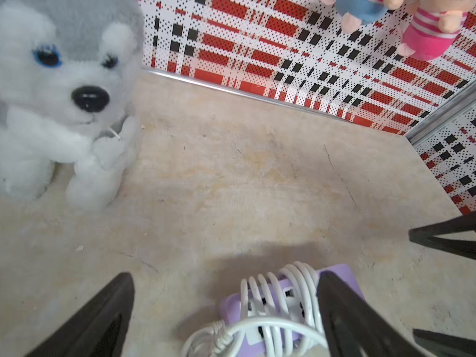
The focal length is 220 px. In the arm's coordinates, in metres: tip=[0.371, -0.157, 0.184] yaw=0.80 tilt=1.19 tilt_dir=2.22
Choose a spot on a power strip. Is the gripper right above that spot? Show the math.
Power strip: pixel (250, 344)
Spot straight below the gripper: (162, 325)
Gap right in the image ~ 0.074 m
Gap up in the image ~ -0.015 m
Image right, in the arm's axes = (cos(yaw), sin(yaw)) = (cos(0.80), sin(0.80)) = (0.697, 0.717)
Image up, in the arm's axes = (-sin(yaw), cos(yaw)) = (-0.717, 0.697)
Move = gap right * image right + gap up * image up = 0.074 * (0.697, 0.717) + (-0.015) * (-0.717, 0.697) = (0.062, 0.043) m
Target = tip + move = (0.371, -0.157) + (0.062, 0.043) = (0.433, -0.114) m
Distance to move = sqrt(0.062**2 + 0.043**2) = 0.075 m
Lined up (within 0.02 m)? 0.075 >= 0.02, so no
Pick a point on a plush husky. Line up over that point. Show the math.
Plush husky: pixel (45, 25)
Spot straight below the gripper: (162, 325)
Gap right in the image ~ -0.113 m
Gap up in the image ~ 0.109 m
Image right, in the arm's axes = (cos(yaw), sin(yaw)) = (cos(0.80), sin(0.80)) = (0.697, 0.717)
Image up, in the arm's axes = (-sin(yaw), cos(yaw)) = (-0.717, 0.697)
Move = gap right * image right + gap up * image up = -0.113 * (0.697, 0.717) + 0.109 * (-0.717, 0.697) = (-0.157, -0.005) m
Target = tip + move = (0.371, -0.157) + (-0.157, -0.005) = (0.214, -0.162) m
Distance to move = sqrt((-0.157)**2 + (-0.005)**2) = 0.157 m
Lined up before moving (within 0.02 m)? 0.157 >= 0.02, so no
